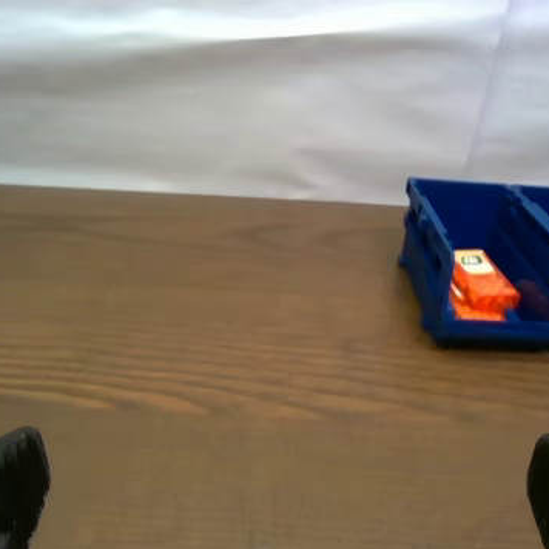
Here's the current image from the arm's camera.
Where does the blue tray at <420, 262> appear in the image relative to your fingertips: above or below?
above
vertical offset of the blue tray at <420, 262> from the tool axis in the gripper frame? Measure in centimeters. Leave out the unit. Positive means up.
-10.5
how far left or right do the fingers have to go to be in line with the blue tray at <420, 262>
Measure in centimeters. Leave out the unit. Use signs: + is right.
+10.1
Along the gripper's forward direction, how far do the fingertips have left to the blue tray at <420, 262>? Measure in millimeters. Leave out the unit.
326
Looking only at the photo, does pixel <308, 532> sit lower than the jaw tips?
yes
